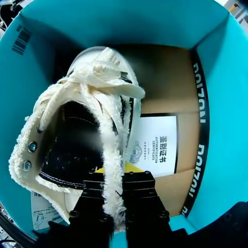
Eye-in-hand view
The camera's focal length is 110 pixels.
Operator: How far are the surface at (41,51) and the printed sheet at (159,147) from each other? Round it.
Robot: ~25 cm
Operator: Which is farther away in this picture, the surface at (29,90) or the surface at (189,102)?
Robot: The surface at (189,102)
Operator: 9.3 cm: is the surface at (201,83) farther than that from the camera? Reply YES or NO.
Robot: YES
